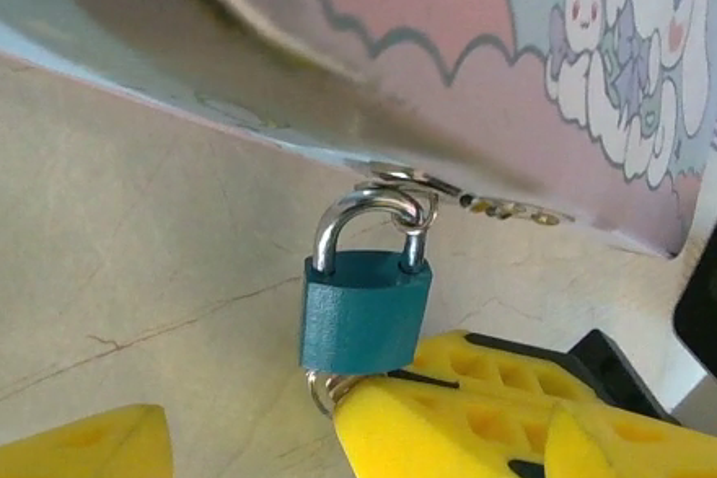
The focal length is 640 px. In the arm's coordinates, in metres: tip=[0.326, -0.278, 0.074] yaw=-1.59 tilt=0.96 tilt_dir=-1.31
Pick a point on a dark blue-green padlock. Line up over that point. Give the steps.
Dark blue-green padlock: pixel (364, 294)
Going straight down, the gripper lands at: (130, 340)
Error right in the picture: about 0.026 m
Error up in the picture: about 0.009 m
Picture right, in the arm's axes = (cos(yaw), sin(yaw)) = (cos(-1.59), sin(-1.59)) = (-0.019, -1.000)
Picture up, in the arm's axes = (-sin(yaw), cos(yaw)) = (1.000, -0.019)
Move = error right * picture right + error up * picture up = 0.026 * (-0.019, -1.000) + 0.009 * (1.000, -0.019) = (0.009, -0.026) m
Goal = tip + move = (0.326, -0.278) + (0.009, -0.026) = (0.335, -0.304) m
Distance to move = sqrt(0.009^2 + (-0.026)^2) = 0.028 m
Lined up to begin with (within 0.02 m)? 0.028 >= 0.02, so no
